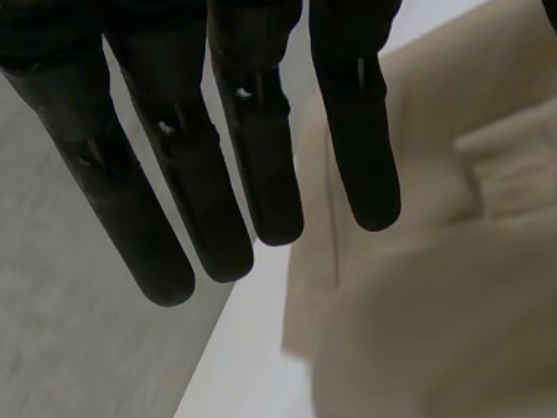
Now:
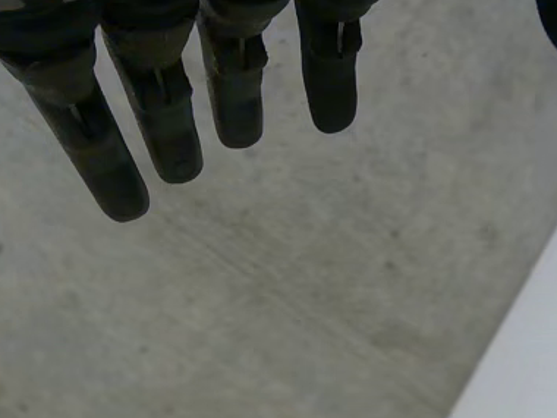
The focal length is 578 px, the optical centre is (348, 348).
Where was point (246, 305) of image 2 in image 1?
out of view
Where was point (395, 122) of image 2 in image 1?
out of view
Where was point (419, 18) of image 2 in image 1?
out of view
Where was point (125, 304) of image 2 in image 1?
out of view
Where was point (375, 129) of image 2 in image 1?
out of view
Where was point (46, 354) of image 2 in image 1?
out of view
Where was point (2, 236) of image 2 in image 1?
out of view
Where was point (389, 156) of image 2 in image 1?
out of view
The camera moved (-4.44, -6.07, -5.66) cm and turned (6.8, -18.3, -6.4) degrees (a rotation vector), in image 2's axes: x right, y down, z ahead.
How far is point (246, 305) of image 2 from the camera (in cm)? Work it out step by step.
Match in image 1: out of view, so can't triangulate
Depth by eye ≈ 62.5 cm
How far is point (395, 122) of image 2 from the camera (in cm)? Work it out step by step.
Match in image 1: out of view, so can't triangulate
Depth by eye ≈ 70.2 cm
